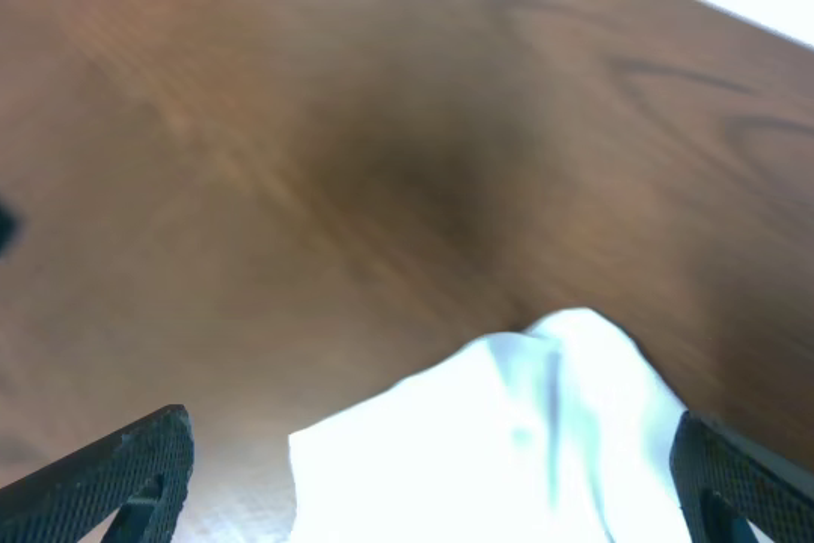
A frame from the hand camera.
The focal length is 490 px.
Question: Up or down, going by the wrist camera, to point the end effector at the cloth near (507, 450)?
Answer: down

Question: Before grasping the cloth near (507, 450), does the gripper need to go left?
Answer: no

Question: How much farther forward along the gripper's pointing direction is the cloth near (507, 450) than the fingertips? Give it in centimeters. Round it.
Answer: around 12cm

